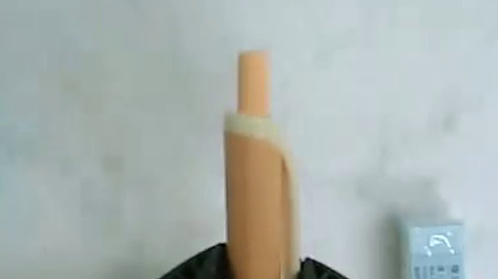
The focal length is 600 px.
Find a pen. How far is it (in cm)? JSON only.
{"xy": [252, 165], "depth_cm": 12.1}
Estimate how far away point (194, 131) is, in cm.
18.1
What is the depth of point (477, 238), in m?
0.190
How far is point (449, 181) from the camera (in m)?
0.187
